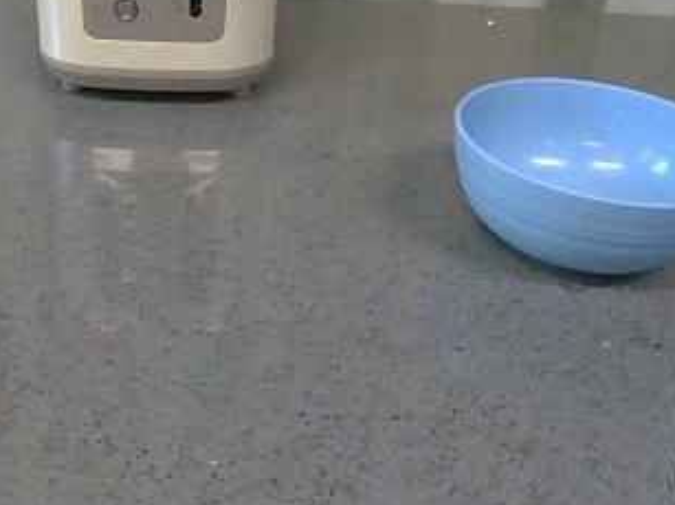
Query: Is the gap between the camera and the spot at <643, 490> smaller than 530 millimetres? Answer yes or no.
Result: Yes.
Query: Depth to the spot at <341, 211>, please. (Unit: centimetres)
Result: ~45.4 centimetres.
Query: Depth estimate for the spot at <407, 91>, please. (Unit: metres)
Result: ~0.611 metres.
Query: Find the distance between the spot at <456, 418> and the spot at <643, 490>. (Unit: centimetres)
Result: ~6.5 centimetres.
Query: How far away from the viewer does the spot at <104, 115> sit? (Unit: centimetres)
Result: ~53.2 centimetres.
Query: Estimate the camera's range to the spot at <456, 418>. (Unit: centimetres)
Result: ~32.7 centimetres.
